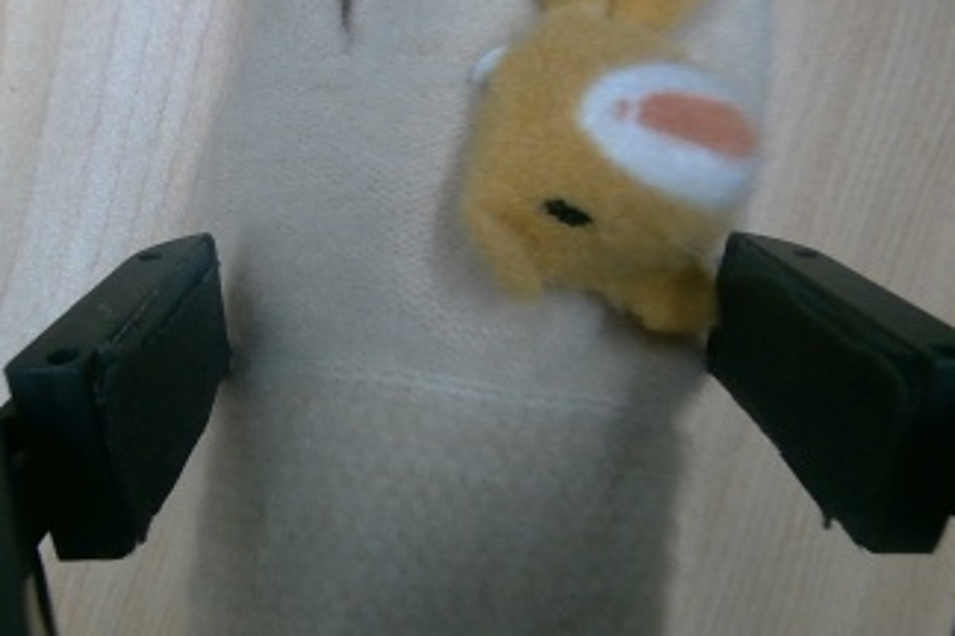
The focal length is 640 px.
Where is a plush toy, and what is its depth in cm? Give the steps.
Location: (614, 142)
Edges: (486, 108), (752, 137)
Size in pixels = sqrt((752 - 486)^2 + (137 - 108)^2) = 268 px
True size ≈ 3.2 cm
Depth = focal length * true size / size in pixels = 640 * 3.2 / 268 = 7.6 cm
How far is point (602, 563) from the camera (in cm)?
8.3
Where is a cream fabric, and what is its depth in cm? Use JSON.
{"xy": [443, 431], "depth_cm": 8.0}
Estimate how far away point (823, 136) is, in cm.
13.7
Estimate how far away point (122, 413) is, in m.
0.066
